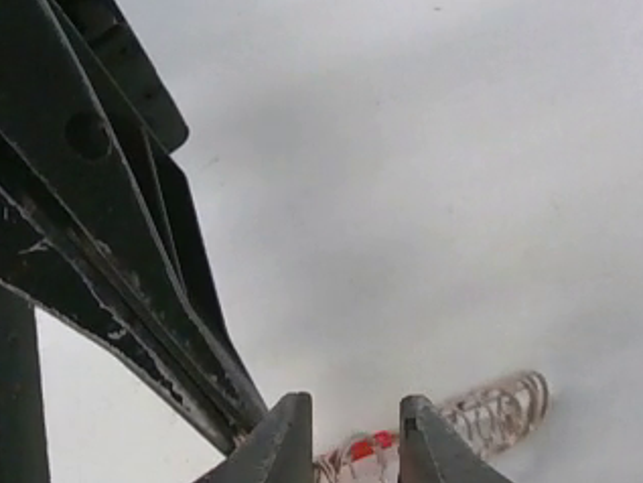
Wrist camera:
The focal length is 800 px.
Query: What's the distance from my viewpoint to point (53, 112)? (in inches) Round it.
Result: 6 in
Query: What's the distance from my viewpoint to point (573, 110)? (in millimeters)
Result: 330 mm
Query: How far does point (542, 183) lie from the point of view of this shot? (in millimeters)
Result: 319 mm
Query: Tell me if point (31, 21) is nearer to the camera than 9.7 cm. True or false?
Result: false
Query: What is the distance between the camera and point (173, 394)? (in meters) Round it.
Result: 0.17 m
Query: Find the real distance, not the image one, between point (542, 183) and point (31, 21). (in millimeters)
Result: 226 mm
